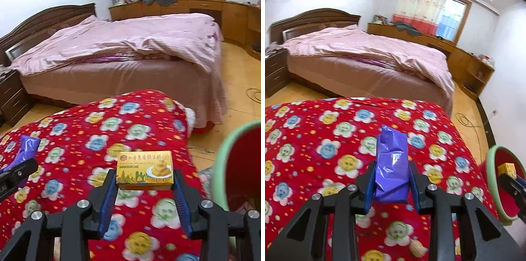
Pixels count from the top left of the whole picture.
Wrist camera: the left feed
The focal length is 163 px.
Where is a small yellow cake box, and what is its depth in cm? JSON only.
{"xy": [145, 170], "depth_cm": 11.4}
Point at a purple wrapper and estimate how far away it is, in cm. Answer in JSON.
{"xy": [27, 147], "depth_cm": 17.8}
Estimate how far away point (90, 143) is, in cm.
27.8
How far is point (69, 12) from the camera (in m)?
1.896
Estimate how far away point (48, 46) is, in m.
1.482
